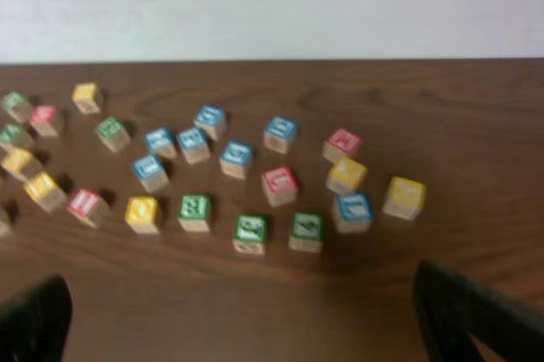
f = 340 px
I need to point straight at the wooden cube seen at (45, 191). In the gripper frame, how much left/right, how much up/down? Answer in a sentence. Go 22.7 centimetres to the left and 11.6 centimetres down.
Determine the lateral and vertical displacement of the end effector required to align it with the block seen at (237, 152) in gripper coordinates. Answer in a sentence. The alignment correction needed for the block seen at (237, 152) in gripper coordinates is 0.4 centimetres to the right and 7.4 centimetres down.
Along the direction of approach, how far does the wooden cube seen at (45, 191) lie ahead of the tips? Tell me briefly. About 28.3 centimetres.
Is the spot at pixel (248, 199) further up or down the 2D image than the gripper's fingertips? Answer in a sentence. The spot at pixel (248, 199) is further up in the 2D image.
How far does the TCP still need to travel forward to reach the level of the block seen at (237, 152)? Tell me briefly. Looks like 30.7 centimetres.
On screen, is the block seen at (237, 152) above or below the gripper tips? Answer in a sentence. The block seen at (237, 152) appears above the gripper tips in the image.
